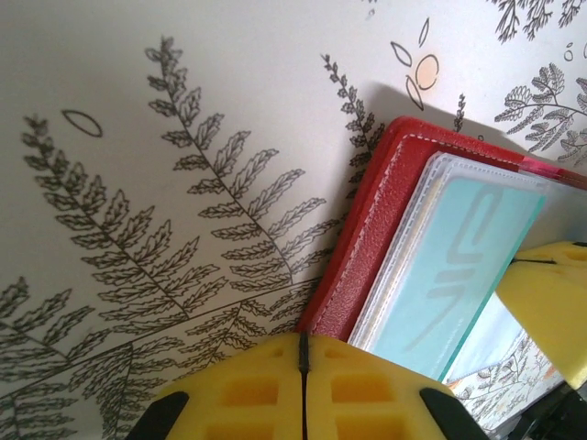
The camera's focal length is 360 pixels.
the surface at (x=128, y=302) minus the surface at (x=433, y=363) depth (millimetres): -62
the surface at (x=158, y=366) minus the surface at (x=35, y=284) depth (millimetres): 20
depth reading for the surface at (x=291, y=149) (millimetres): 68
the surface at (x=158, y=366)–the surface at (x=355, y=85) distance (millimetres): 70
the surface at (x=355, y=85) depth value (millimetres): 70
